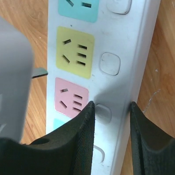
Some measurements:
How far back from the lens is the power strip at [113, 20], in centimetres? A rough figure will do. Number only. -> 12
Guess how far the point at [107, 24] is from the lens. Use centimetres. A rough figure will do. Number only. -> 12
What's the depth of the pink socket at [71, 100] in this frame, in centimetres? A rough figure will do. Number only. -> 16
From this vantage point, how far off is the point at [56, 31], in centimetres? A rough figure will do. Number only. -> 15
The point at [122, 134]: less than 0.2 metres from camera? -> yes
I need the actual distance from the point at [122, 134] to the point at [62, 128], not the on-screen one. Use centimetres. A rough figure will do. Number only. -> 7
